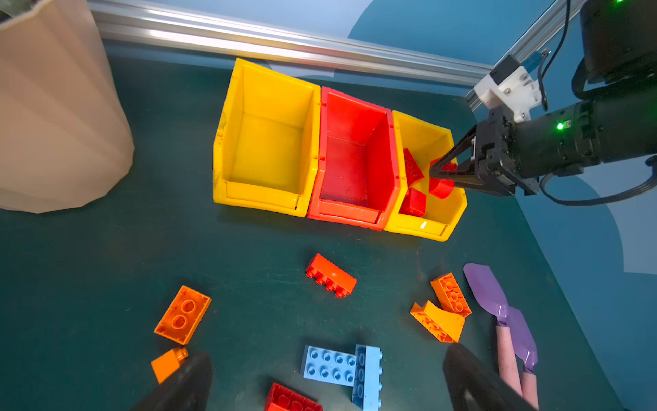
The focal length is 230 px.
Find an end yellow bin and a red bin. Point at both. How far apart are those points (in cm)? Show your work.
End yellow bin: pixel (268, 132), depth ≈ 37.1 cm
Red bin: pixel (357, 189), depth ≈ 38.9 cm
Difference in the image plane ≈ 16.9 cm
Depth difference = 38.9 - 37.1 = 1.8 cm
Straight-line distance = √(difference in the image plane² + depth difference²) = √(16.9² + 1.8²) = 17.0 cm
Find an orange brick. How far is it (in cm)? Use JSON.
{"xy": [446, 287], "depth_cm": 36.2}
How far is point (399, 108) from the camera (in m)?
0.51
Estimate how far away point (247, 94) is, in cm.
33.9
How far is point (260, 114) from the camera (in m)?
0.37
